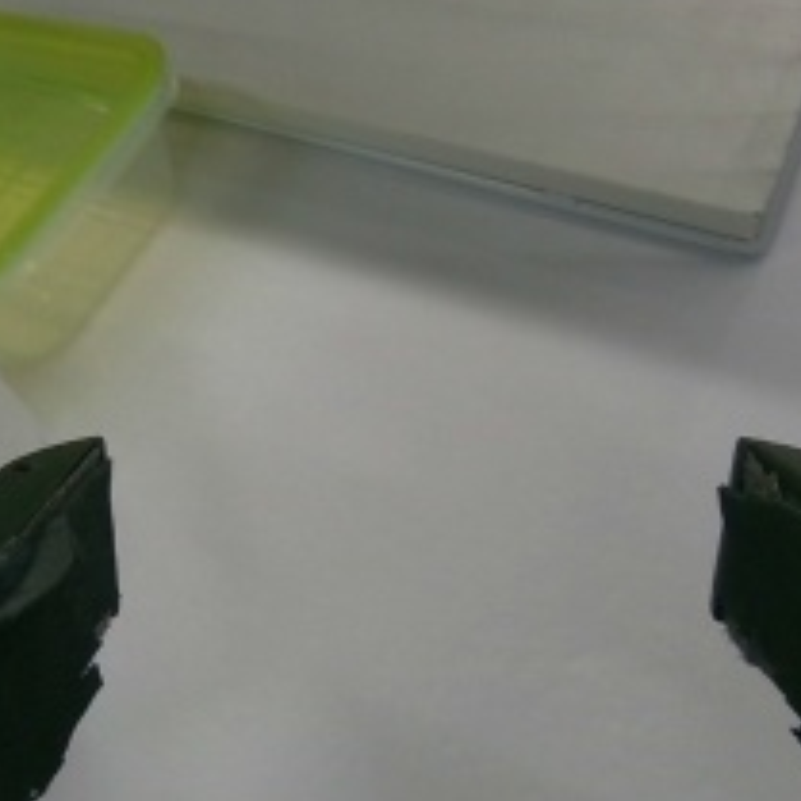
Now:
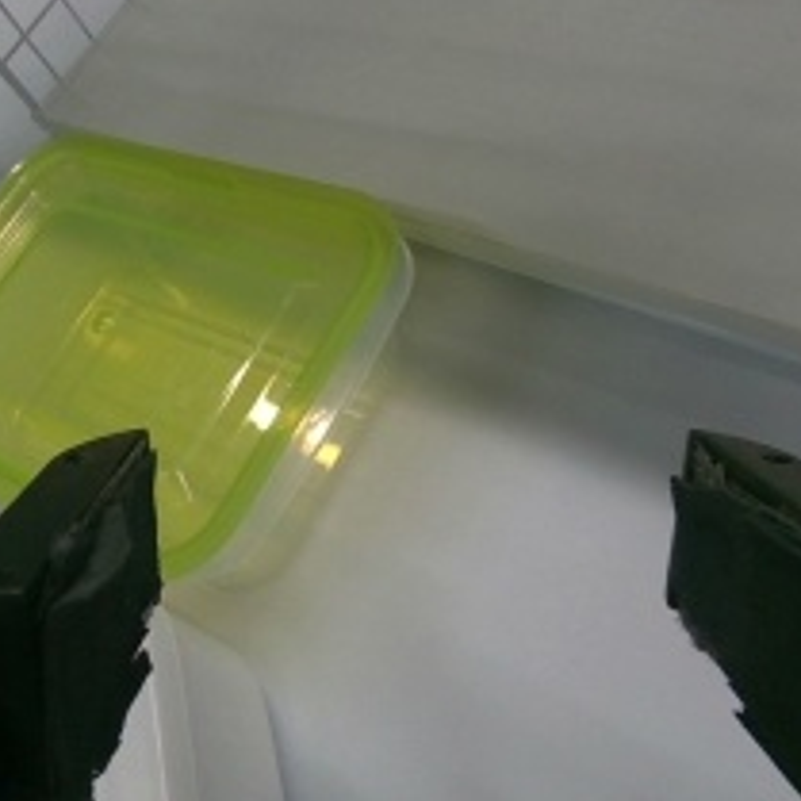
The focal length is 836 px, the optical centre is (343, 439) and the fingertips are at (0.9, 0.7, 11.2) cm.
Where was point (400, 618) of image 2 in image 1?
[161, 377]
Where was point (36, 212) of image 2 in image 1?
out of view
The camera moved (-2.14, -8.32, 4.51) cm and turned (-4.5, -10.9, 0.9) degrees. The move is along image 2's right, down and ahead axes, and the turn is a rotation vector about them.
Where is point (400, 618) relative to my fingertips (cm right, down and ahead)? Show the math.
Same point in image 1: (161, 377)
Lens distortion: small
Corrected for the turn = (161, 377) rotated by (4.5, 10.9, -0.9) degrees = (321, 314)
Shift in y = 314 - 618 = -304 px
Pixels from centre = 314 - 439 = -125 px
Depth = (focal length * move down - pixels from centre * move ahead) / shift = (836 * (-8.32) - (-125) * 4.51) / (-304) = (-6955.52 - (-563.75)) / (-304) = -6391.77 / (-304) = 21.0 cm
Right of the camera = (x - centre x) * depth / focal length = (400 - 343) * 21.0 / 836 = 1.4 cm
Down from the camera = (y - centre y) * depth / focal length = (618 - 439) * 21.0 / 836 = 4.5 cm
Offset = (right, down, depth) - fingertips = (1.4, 4.5, 21.0) - (0.9, 0.7, 11.2) = (0.5, 3.8, 9.8) cm
Between the fingers? no
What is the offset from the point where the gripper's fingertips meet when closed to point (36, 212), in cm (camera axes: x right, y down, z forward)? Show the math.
Same point in image 1: out of view, so can't triangulate
Depth by eye: about 26.5 cm
Right of the camera = (x - centre x) * depth / focal length = (36 - 343) * 26.5 / 836 = -9.7 cm
Down from the camera = (y - centre y) * depth / focal length = (212 - 439) * 26.5 / 836 = -7.2 cm
Offset = (right, down, depth) - fingertips = (-9.7, -7.2, 26.5) - (0.9, 0.7, 11.2) = (-10.6, -7.9, 15.3) cm
Between the fingers? no
